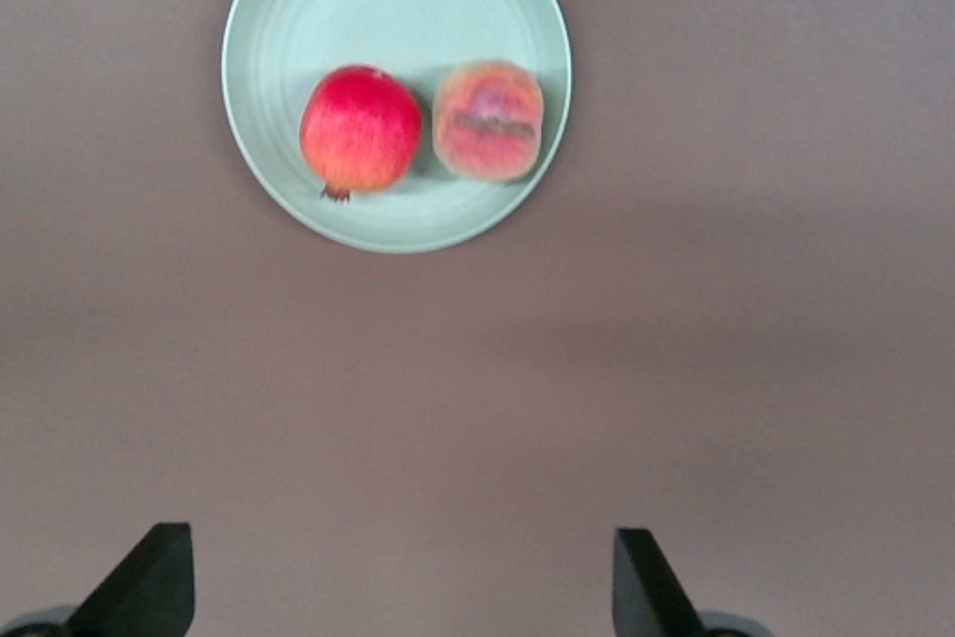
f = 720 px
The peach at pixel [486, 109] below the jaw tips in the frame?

no

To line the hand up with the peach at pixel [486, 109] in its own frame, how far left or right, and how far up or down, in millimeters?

31mm right, 133mm up

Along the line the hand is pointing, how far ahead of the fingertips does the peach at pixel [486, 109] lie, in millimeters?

285mm

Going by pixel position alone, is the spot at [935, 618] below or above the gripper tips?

below

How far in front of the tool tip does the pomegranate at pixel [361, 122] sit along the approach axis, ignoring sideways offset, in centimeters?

27.7cm

